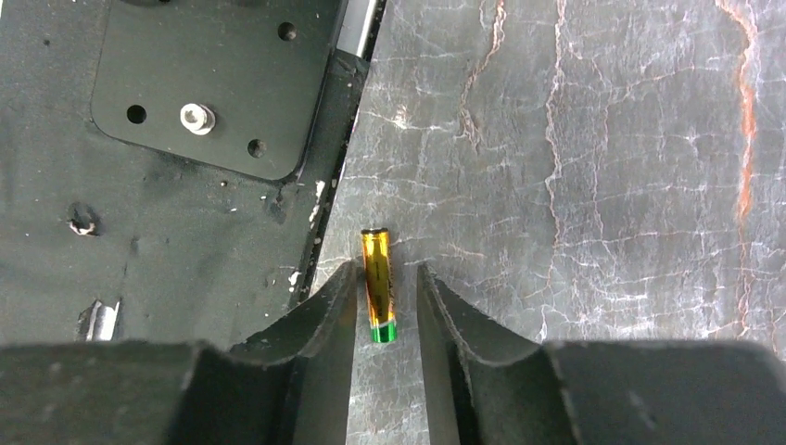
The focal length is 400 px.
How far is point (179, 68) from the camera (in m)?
0.130
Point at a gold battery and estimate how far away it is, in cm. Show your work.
Position in the image: (374, 236)
Opposite edges: (374, 229), (384, 342)
Apparent size = sqrt((384 - 374)**2 + (342 - 229)**2) = 113 px
Actual size ~ 4.4 cm
Distance from the camera = focal length * actual size / apparent size = 400 * 4.4 / 113 = 15.6 cm
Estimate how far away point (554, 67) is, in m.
0.152
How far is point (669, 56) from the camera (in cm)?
15.6
